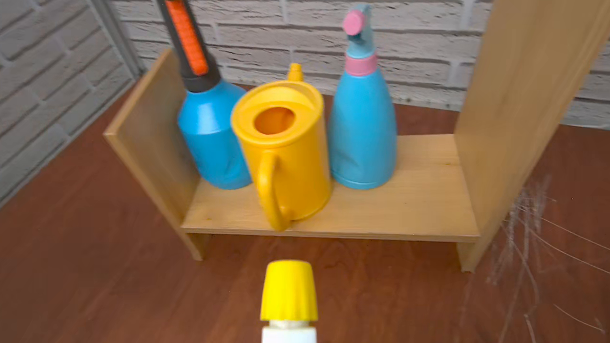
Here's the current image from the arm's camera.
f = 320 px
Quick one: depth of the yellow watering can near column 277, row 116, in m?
roughly 0.35 m

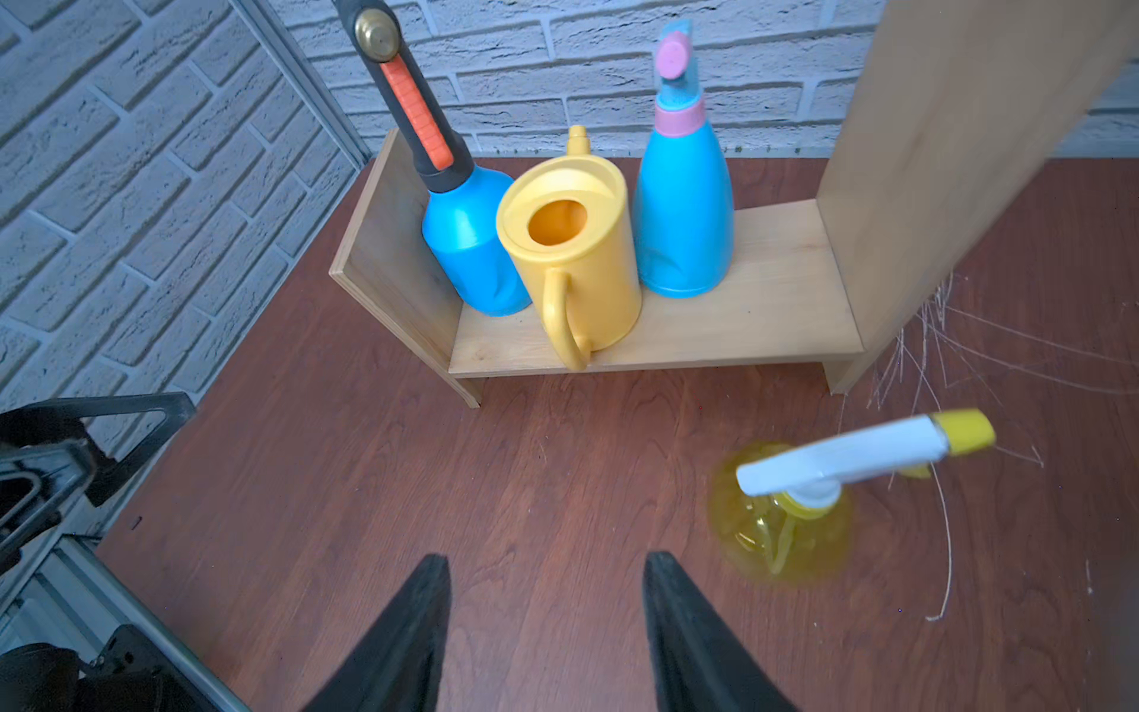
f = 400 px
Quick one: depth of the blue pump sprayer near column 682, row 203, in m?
roughly 0.28 m

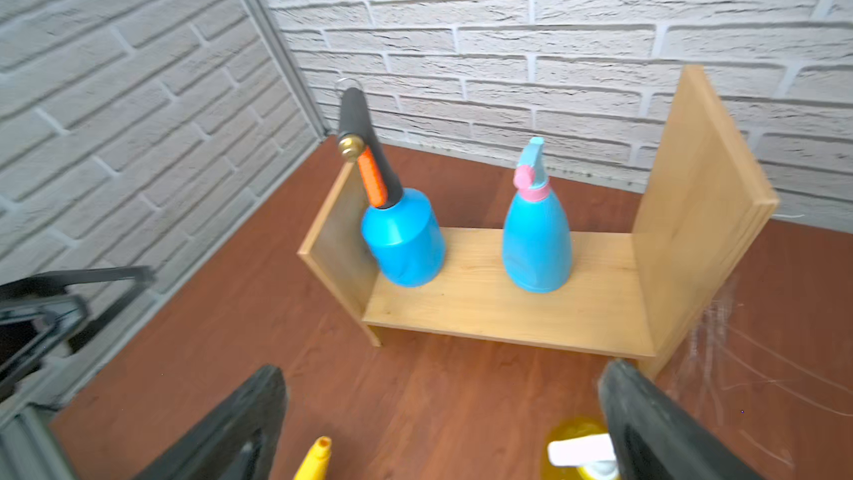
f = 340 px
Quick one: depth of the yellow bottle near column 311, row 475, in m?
roughly 0.34 m

